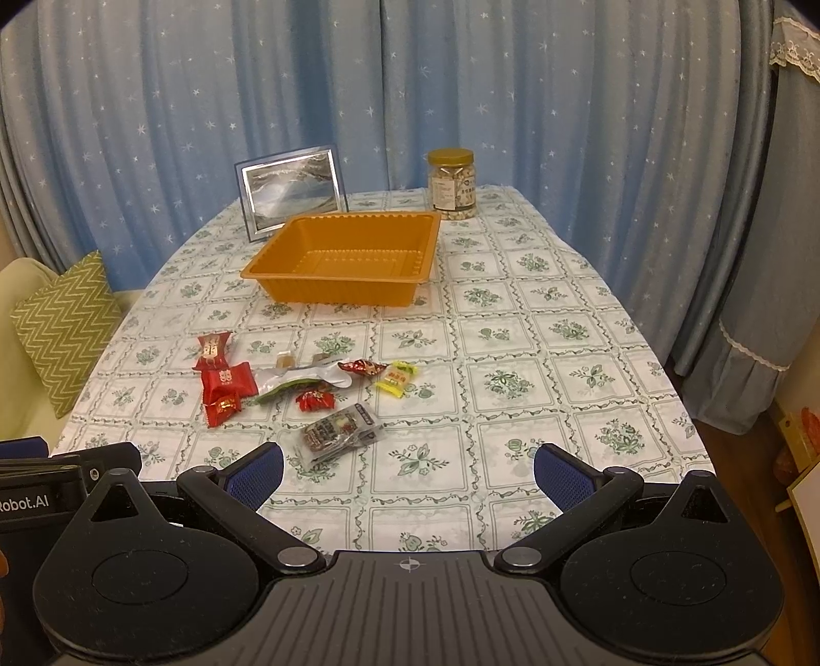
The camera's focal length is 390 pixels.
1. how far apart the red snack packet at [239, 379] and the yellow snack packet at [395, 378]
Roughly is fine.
approx. 18cm
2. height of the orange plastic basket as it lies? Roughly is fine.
approx. 6cm
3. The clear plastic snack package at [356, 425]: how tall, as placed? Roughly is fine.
approx. 2cm
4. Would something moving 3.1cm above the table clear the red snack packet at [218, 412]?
yep
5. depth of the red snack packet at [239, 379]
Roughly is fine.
approx. 41cm
